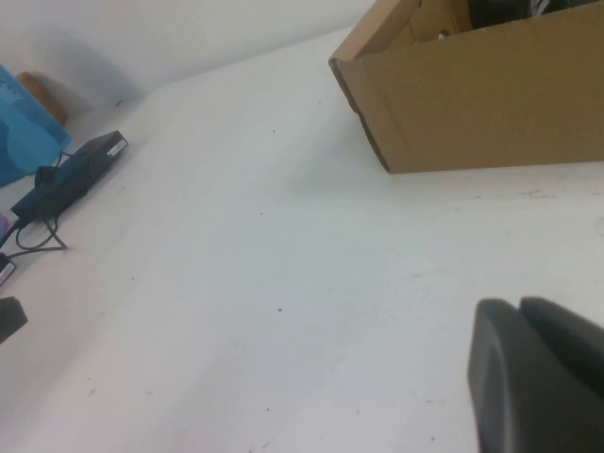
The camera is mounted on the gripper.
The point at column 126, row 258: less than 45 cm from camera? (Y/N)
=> N.
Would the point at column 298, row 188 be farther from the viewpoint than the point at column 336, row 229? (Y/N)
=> Y.
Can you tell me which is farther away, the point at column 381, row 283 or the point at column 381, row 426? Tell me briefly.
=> I'd go with the point at column 381, row 283.
